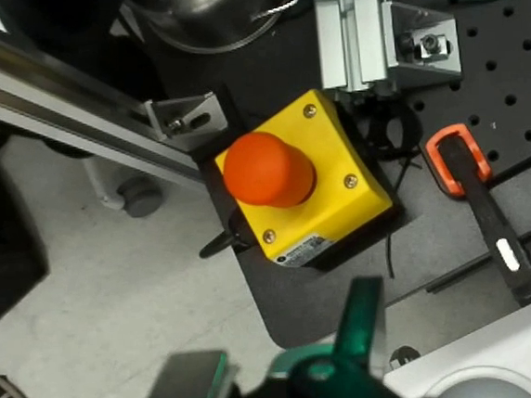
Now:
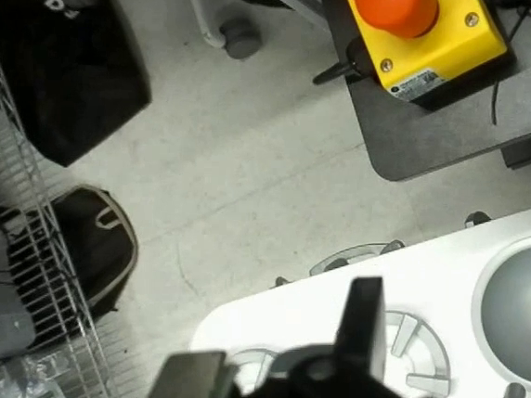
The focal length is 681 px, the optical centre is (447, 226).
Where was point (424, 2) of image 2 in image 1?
[298, 171]
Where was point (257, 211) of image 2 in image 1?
hidden
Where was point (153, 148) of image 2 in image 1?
[53, 322]
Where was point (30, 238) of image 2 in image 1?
out of view
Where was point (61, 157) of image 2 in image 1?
out of view
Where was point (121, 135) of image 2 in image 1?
[16, 313]
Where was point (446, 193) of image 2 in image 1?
hidden
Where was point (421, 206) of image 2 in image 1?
hidden
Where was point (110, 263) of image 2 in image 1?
out of view
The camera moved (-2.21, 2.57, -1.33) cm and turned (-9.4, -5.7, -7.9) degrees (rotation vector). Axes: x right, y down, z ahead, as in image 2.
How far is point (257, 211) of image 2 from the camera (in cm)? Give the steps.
Same point in image 1: hidden, so can't triangulate
Depth by eye ≈ 130.9 cm
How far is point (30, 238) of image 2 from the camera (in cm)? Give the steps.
Same point in image 1: out of view, so can't triangulate
Depth by eye ≈ 134.3 cm
